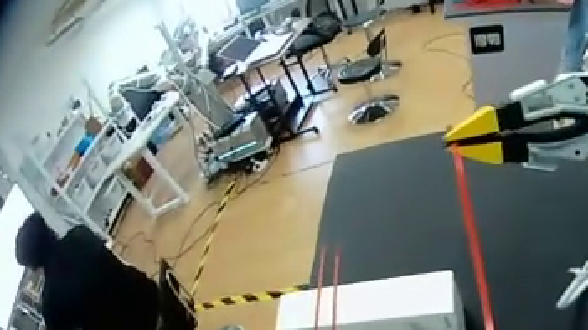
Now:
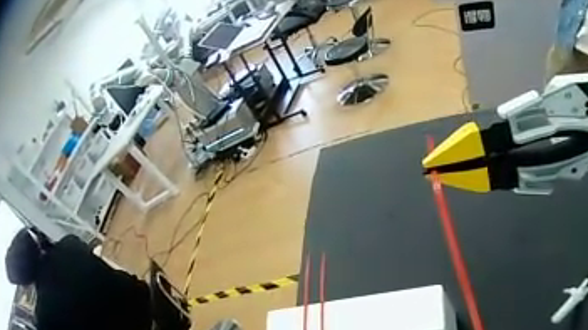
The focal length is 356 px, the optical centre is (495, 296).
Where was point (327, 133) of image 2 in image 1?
[338, 148]
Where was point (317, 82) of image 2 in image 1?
[330, 101]
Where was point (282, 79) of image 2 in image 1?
[295, 96]
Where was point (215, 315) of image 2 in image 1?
[220, 321]
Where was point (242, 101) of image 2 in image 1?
[256, 114]
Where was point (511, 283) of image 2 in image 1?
[518, 279]
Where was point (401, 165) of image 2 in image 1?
[414, 166]
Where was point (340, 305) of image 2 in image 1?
[354, 288]
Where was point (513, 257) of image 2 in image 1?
[520, 254]
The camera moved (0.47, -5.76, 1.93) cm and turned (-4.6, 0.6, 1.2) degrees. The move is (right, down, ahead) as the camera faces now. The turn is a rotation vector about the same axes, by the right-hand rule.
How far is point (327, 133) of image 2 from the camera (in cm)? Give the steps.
Same point in image 1: (338, 148)
Lens distortion: too large to triangulate
Depth ≈ 189.7 cm
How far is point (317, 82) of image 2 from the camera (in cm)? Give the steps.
Same point in image 1: (330, 101)
Lens distortion: too large to triangulate
Depth ≈ 218.5 cm
